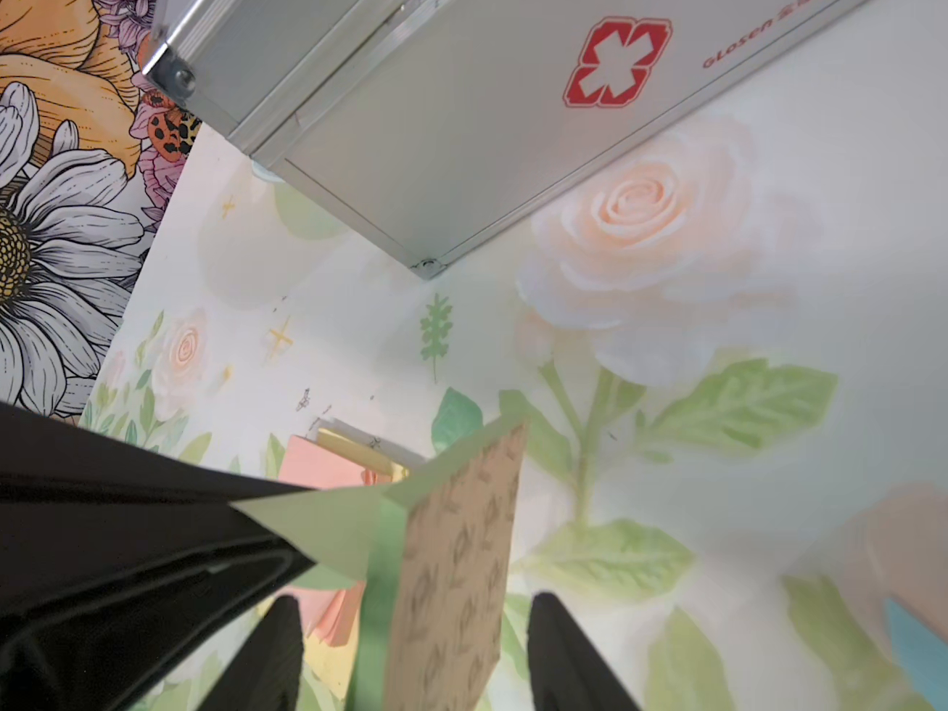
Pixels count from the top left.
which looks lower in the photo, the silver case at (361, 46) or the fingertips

The fingertips are lower in the photo.

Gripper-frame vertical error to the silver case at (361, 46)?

The gripper should go 9.5 centimeters up.

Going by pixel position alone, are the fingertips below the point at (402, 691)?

No.

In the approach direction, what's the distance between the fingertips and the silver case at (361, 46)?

Approximately 12.6 centimeters.

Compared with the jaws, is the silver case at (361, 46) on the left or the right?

It's left for the silver case at (361, 46).

